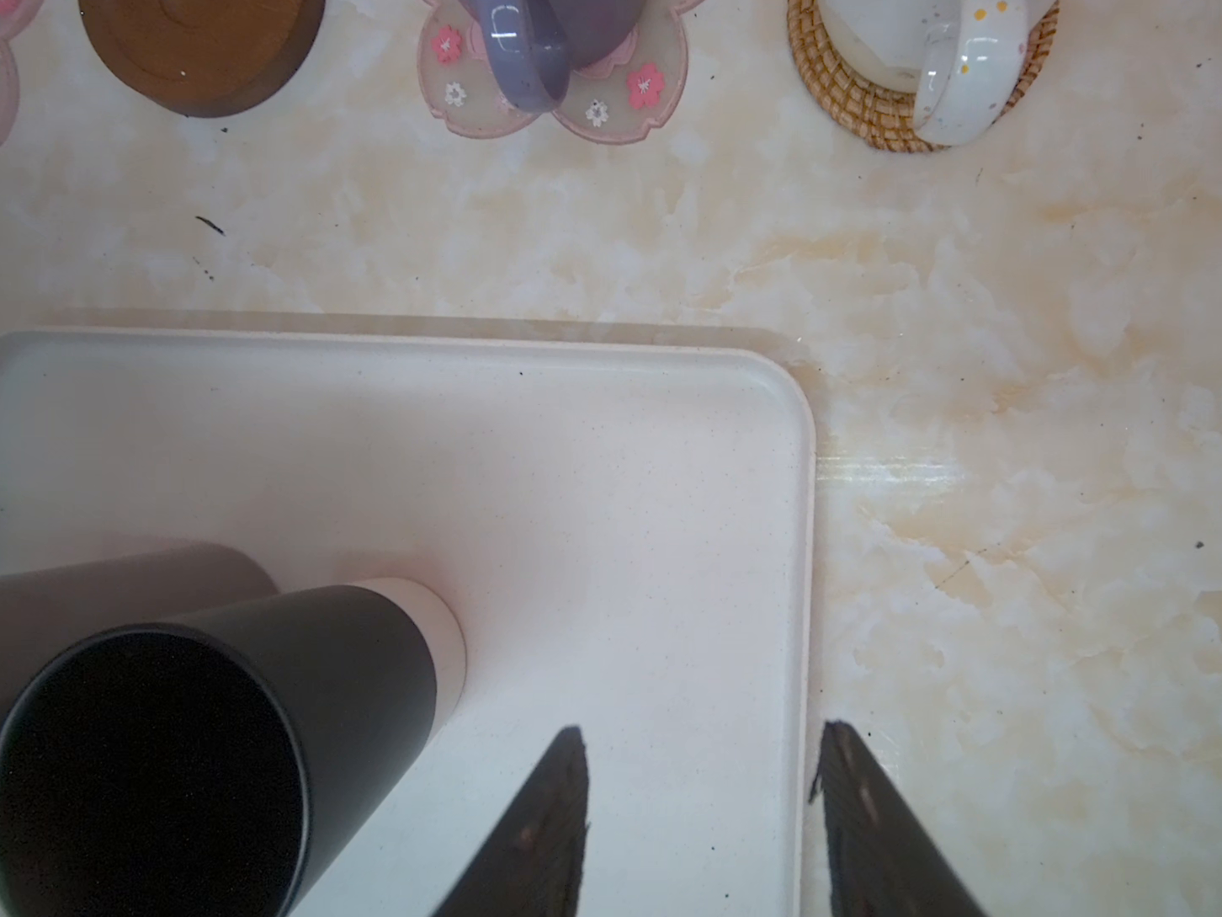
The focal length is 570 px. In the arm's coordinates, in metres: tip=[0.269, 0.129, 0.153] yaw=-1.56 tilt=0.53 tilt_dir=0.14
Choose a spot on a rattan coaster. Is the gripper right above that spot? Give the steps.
Rattan coaster: pixel (865, 108)
Going straight down, the gripper lands at: (725, 594)
Error right in the picture ≈ 0.057 m
Error up in the picture ≈ 0.185 m
Picture right, in the arm's axes = (cos(yaw), sin(yaw)) = (cos(-1.56), sin(-1.56)) = (0.011, -1.000)
Picture up, in the arm's axes = (-sin(yaw), cos(yaw)) = (1.000, 0.011)
Move = error right × picture right + error up × picture up = 0.057 × (0.011, -1.000) + 0.185 × (1.000, 0.011) = (0.186, -0.055) m
New position = tip + move = (0.269, 0.129) + (0.186, -0.055) = (0.455, 0.074) m
Distance to move = √(0.186² + (-0.055)²) = 0.194 m
Lined up (within 0.02 m)? 0.194 ≥ 0.02, so no
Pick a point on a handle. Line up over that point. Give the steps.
Handle: pixel (528, 59)
Going straight down, the gripper lands at: (725, 594)
Error right in the picture ≈ -0.061 m
Error up in the picture ≈ 0.170 m
Picture right, in the arm's axes = (cos(yaw), sin(yaw)) = (cos(-1.56), sin(-1.56)) = (0.011, -1.000)
Picture up, in the arm's axes = (-sin(yaw), cos(yaw)) = (1.000, 0.011)
Move = error right × picture right + error up × picture up = -0.061 × (0.011, -1.000) + 0.170 × (1.000, 0.011) = (0.169, 0.063) m
New position = tip + move = (0.269, 0.129) + (0.169, 0.063) = (0.438, 0.192) m
Distance to move = √(0.169² + 0.063²) = 0.180 m
Lined up before moving (within 0.02 m)? 0.180 ≥ 0.02, so no
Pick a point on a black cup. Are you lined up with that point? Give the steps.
Black cup: pixel (114, 796)
Going straight down, the gripper lands at: (725, 594)
Error right in the picture ≈ -0.174 m
Error up in the picture ≈ -0.042 m
Picture right, in the arm's axes = (cos(yaw), sin(yaw)) = (cos(-1.56), sin(-1.56)) = (0.011, -1.000)
Picture up, in the arm's axes = (-sin(yaw), cos(yaw)) = (1.000, 0.011)
Move = error right × picture right + error up × picture up = -0.174 × (0.011, -1.000) + (-0.042) × (1.000, 0.011) = (-0.044, 0.174) m
New position = tip + move = (0.269, 0.129) + (-0.044, 0.174) = (0.225, 0.303) m
Distance to move = √((-0.044)² + 0.174²) = 0.179 m
Lined up (within 0.02 m)? 0.179 ≥ 0.02, so no
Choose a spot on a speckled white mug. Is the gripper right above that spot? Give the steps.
Speckled white mug: pixel (927, 17)
Going straight down, the gripper lands at: (725, 594)
Error right in the picture ≈ 0.064 m
Error up in the picture ≈ 0.178 m
Picture right, in the arm's axes = (cos(yaw), sin(yaw)) = (cos(-1.56), sin(-1.56)) = (0.011, -1.000)
Picture up, in the arm's axes = (-sin(yaw), cos(yaw)) = (1.000, 0.011)
Move = error right × picture right + error up × picture up = 0.064 × (0.011, -1.000) + 0.178 × (1.000, 0.011) = (0.179, -0.062) m
New position = tip + move = (0.269, 0.129) + (0.179, -0.062) = (0.448, 0.067) m
Distance to move = √(0.179² + (-0.062)²) = 0.189 m
Lined up (within 0.02 m)? 0.189 ≥ 0.02, so no
